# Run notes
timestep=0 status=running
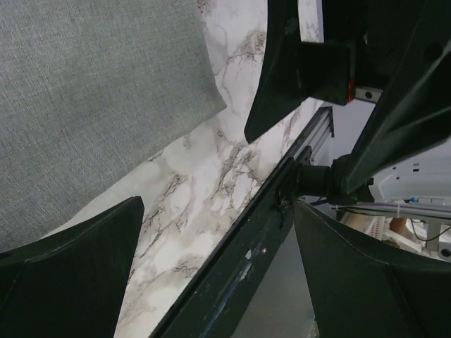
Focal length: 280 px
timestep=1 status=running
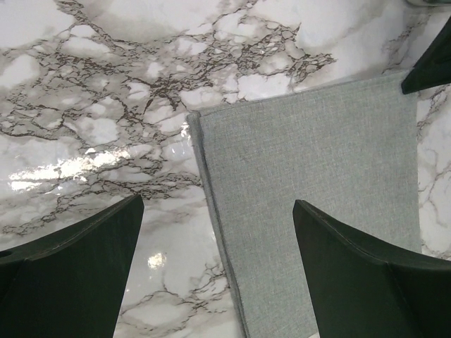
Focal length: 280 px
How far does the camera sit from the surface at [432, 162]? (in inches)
The picture puts the surface at [432, 162] at a depth of 14.5 inches.
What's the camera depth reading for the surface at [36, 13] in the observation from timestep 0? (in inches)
The distance between the camera and the surface at [36, 13] in the observation from timestep 0 comes out to 6.5 inches.
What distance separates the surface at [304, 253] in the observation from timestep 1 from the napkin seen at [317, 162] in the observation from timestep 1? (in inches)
Straight-line distance, the surface at [304, 253] in the observation from timestep 1 to the napkin seen at [317, 162] in the observation from timestep 1: 7.5 inches.
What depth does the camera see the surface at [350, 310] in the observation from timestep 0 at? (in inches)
The z-distance from the camera to the surface at [350, 310] in the observation from timestep 0 is 3.1 inches.
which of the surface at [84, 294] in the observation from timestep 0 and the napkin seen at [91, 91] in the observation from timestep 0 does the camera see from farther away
Of the surface at [84, 294] in the observation from timestep 0 and the napkin seen at [91, 91] in the observation from timestep 0, the one sitting further away is the napkin seen at [91, 91] in the observation from timestep 0.
